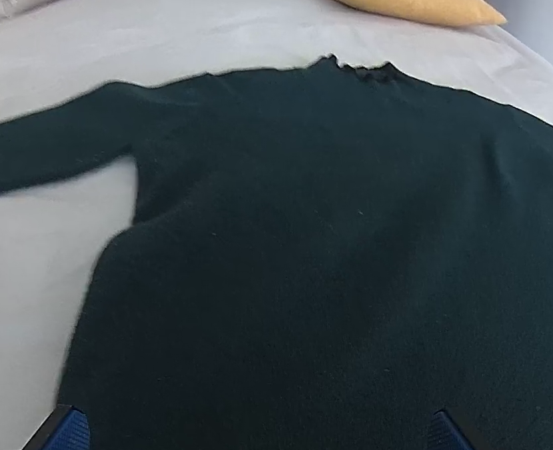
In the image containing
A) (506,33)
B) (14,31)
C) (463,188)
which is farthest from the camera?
(506,33)

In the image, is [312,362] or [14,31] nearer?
[312,362]

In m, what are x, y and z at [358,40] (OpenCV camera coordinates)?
(0.148, -0.340, 0.695)

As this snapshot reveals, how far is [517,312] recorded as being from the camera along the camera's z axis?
0.238 m

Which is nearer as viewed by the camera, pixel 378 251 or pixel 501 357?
pixel 501 357

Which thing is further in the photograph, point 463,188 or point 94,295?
point 463,188

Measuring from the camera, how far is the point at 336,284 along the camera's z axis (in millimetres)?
241

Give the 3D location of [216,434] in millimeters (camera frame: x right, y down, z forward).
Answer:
(-27, 94, 169)

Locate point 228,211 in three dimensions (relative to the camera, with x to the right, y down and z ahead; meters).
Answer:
(-0.032, -0.009, 0.282)

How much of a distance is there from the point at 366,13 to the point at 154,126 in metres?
0.718

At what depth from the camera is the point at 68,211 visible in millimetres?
312

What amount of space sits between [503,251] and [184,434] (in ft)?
0.843

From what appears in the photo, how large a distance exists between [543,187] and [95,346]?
42.6 cm

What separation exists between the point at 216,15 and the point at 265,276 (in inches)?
26.95

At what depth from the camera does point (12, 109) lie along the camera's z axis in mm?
446

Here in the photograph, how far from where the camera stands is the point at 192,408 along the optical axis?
0.584 ft

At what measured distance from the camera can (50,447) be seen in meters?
0.077

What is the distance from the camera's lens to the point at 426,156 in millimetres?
372

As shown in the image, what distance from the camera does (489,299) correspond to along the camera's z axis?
0.796ft

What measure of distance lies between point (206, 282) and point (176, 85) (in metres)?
0.325

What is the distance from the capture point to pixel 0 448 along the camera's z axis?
170 mm

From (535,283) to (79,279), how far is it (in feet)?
1.078

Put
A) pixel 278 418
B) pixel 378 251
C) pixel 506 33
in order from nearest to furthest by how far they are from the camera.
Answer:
pixel 278 418 → pixel 378 251 → pixel 506 33
